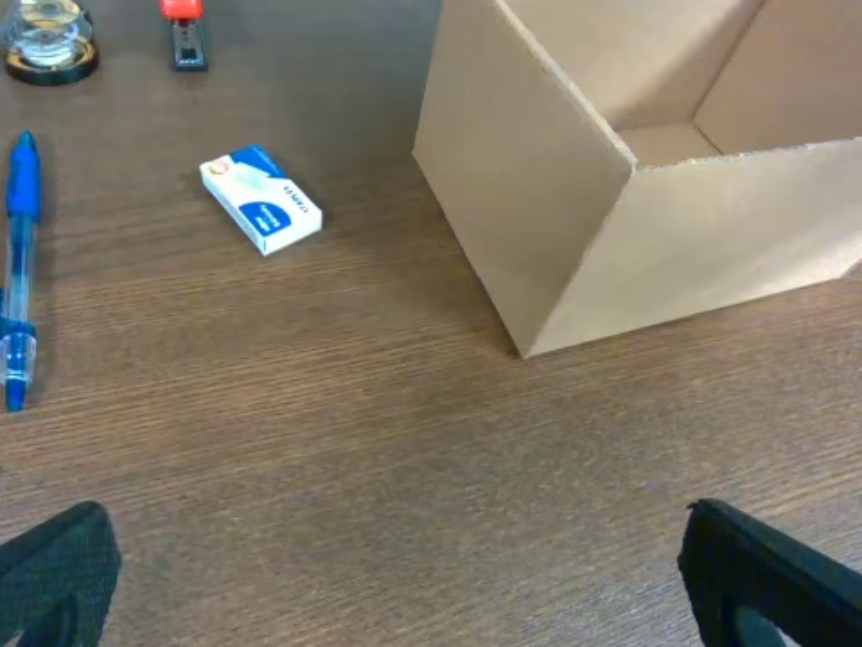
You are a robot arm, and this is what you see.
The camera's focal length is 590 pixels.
Along the gripper's pointing direction, how far is the fingertip plane from the box at pixel 264,200? Answer: 0.181 meters
Could you work out how far sideways the hand has to go to line up with the box at pixel 264,200? Answer: left 0.061 meters
State the up/down offset of the box at pixel 264,200 from the gripper's pointing line in the gripper's own frame. Answer: up 0.009 meters
